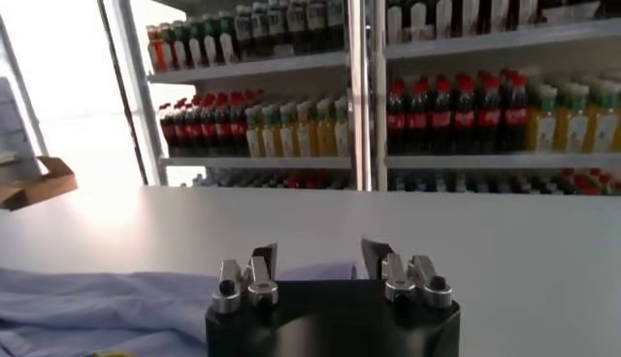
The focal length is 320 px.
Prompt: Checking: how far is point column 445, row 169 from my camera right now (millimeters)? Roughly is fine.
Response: 1251

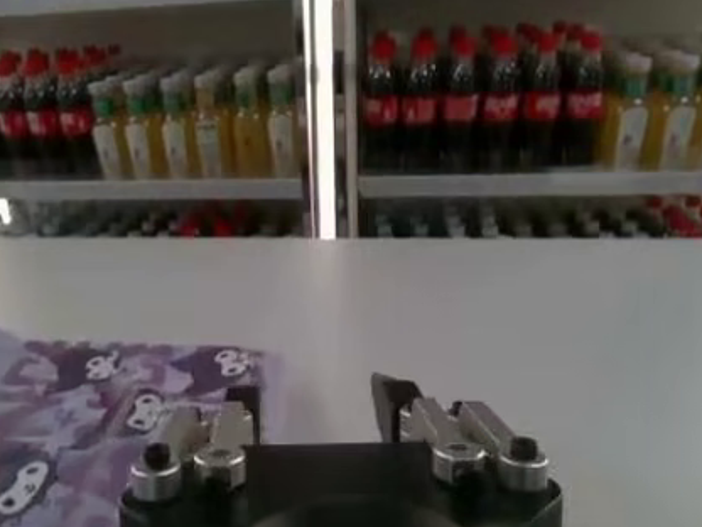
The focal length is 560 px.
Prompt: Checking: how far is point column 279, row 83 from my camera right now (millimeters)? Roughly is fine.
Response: 1035

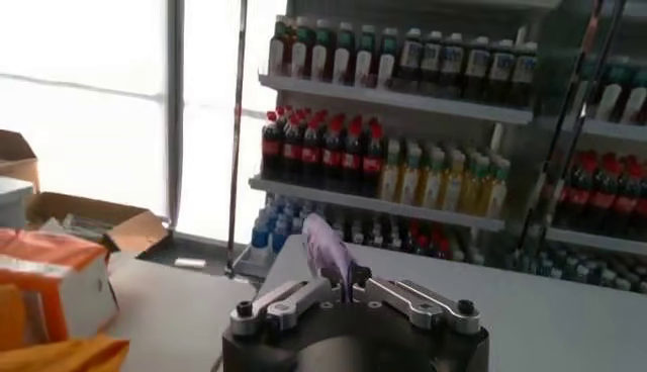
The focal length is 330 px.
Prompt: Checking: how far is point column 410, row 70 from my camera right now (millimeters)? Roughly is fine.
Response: 1072

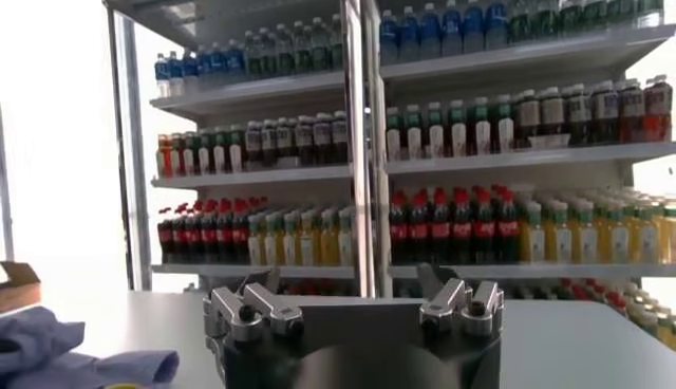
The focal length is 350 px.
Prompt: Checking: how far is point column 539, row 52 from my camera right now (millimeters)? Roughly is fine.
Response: 1098

